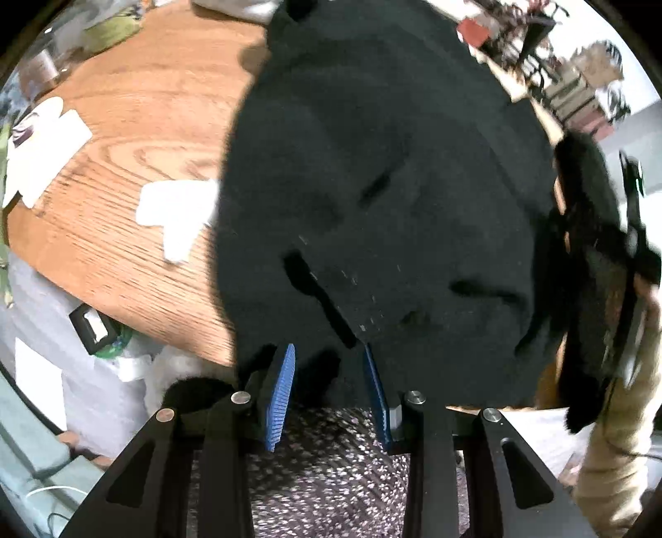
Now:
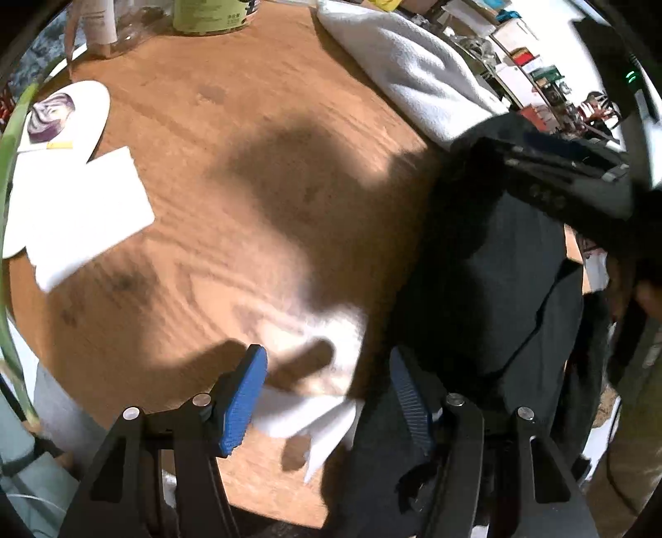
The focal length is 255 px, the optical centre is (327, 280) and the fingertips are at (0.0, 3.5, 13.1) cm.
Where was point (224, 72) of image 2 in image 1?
[125, 56]
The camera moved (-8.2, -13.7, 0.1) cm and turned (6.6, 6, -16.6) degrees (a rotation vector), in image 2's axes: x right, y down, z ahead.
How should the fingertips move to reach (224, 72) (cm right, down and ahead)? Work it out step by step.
Match in image 1: (125, 56)
Lens distortion: too large to triangulate
Depth by eye ≈ 14.0 cm
Right of the camera ≈ -8.2 cm
Down from the camera ≈ -16.6 cm
From the fingertips = (right, down, depth) - fingertips = (-8.2, -16.6, 14.0) - (0.0, 3.5, 13.1) = (-8.2, -20.1, 0.9) cm
Between the fingers? no
